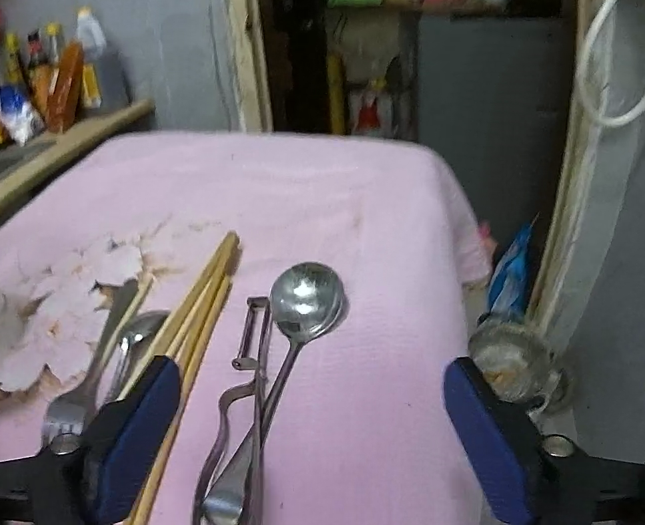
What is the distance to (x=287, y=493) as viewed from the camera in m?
0.153

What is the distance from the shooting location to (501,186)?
1174 mm

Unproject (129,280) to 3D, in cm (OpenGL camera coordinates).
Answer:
(-14.6, -1.5, -28.7)

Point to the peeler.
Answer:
(239, 407)

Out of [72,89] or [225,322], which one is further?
[72,89]

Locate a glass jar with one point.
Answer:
(513, 360)

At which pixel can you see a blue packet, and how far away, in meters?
(513,266), 1.085 meters

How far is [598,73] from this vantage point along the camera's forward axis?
1.957ft

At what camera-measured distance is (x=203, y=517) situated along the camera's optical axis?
5.65 inches

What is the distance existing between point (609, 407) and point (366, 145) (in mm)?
791

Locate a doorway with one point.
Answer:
[413,6]

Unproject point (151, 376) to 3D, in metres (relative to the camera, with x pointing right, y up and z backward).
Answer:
(-0.041, -0.028, -0.091)

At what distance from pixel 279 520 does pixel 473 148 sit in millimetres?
1172

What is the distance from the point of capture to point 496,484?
73mm

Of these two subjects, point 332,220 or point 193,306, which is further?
point 332,220

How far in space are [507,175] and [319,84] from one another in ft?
2.667

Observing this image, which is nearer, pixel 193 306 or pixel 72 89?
pixel 193 306

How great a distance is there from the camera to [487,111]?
105.3 cm

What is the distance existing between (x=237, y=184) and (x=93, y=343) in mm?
215

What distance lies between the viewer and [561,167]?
0.831 metres

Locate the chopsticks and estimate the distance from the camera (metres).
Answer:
(193, 326), 0.233 metres

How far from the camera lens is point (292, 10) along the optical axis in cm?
134.0

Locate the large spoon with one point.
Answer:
(309, 300)
